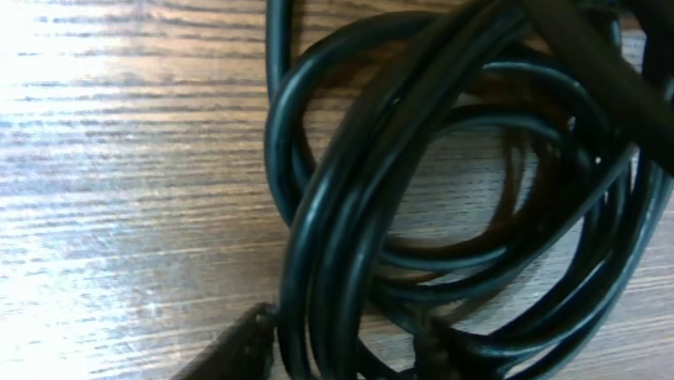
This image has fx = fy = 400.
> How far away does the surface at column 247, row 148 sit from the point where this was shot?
The depth is 97mm.
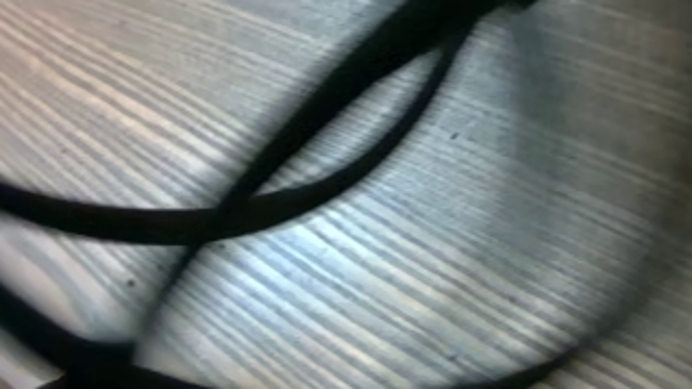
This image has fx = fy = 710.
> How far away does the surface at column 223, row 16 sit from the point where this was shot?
The depth is 248mm.
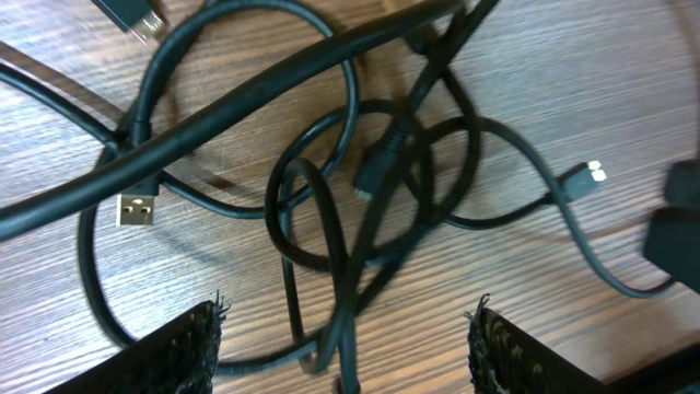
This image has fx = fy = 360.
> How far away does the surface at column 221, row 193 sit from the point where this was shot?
The depth is 170mm.
